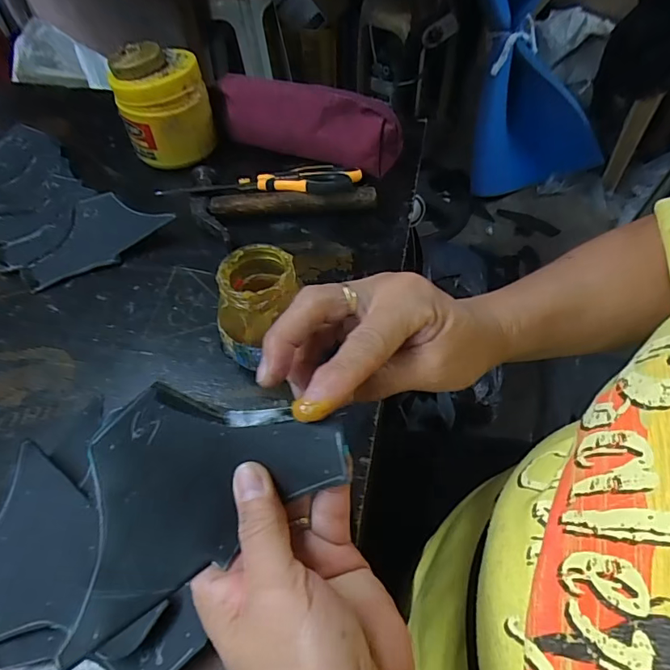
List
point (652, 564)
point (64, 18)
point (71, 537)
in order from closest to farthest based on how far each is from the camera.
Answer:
1. point (652, 564)
2. point (71, 537)
3. point (64, 18)

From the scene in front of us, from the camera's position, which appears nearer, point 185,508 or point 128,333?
point 185,508

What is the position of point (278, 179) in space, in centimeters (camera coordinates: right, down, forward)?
(-5.7, -15.8, 48.0)

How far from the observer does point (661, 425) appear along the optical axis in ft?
0.62

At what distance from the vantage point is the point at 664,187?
3.852ft

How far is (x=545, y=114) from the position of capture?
1.48 meters

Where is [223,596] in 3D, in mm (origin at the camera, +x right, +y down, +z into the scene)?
(-45, 105, 189)

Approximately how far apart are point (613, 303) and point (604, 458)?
148mm

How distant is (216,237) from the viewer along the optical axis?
46.7 cm

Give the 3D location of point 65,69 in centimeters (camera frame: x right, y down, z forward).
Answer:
(-43.0, -42.3, 76.1)

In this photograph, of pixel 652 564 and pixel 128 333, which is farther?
pixel 128 333

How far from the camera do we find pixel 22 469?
29.1 cm

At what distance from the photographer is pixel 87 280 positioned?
44.1 cm

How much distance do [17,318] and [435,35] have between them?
1.12 meters

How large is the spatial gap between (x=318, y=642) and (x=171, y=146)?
0.50 m

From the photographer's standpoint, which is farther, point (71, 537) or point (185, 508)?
point (71, 537)

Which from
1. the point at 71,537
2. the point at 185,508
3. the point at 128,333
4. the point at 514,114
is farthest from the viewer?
the point at 514,114

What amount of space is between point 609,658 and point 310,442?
0.425ft

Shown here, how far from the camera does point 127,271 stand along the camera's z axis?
17.70 inches

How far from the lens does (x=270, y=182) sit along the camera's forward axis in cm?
48.0

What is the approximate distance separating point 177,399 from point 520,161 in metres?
1.62

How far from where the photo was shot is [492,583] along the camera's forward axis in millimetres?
244

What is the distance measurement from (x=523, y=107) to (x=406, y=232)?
50.40 inches
